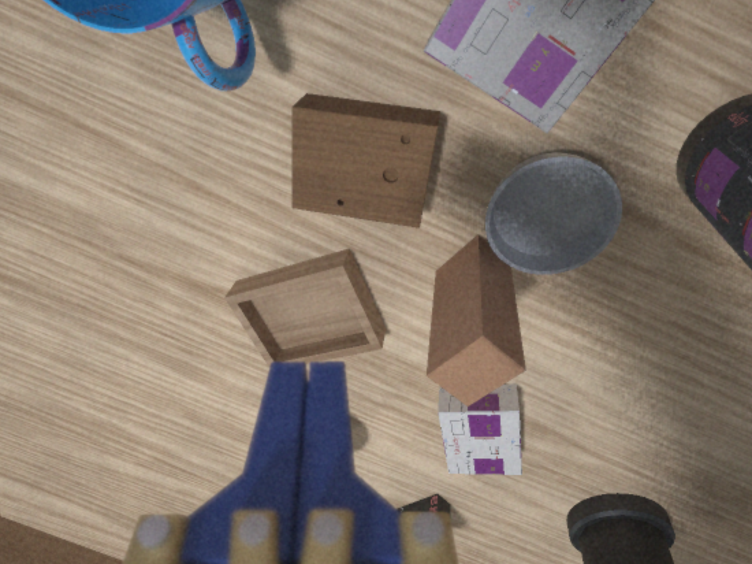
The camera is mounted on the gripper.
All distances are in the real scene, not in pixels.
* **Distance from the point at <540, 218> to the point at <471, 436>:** 18.4 centimetres
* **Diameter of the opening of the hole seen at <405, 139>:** 0.5 centimetres
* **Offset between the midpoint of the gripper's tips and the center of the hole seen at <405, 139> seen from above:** 0.7 centimetres
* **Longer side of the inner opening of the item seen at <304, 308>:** 8.4 centimetres
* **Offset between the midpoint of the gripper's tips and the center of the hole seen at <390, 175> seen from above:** 2.7 centimetres
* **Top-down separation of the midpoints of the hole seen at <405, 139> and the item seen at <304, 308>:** 15.7 centimetres
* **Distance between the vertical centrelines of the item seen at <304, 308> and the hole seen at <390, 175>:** 13.6 centimetres
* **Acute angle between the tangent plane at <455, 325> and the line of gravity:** 0 degrees
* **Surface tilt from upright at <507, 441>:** 90 degrees
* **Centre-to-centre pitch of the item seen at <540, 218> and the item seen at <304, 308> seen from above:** 18.3 centimetres
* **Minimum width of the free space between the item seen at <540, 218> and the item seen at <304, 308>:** 9.4 centimetres
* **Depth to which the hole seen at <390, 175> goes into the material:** 0.4 centimetres
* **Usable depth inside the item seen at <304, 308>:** 1.7 centimetres
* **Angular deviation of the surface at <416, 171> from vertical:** 90 degrees
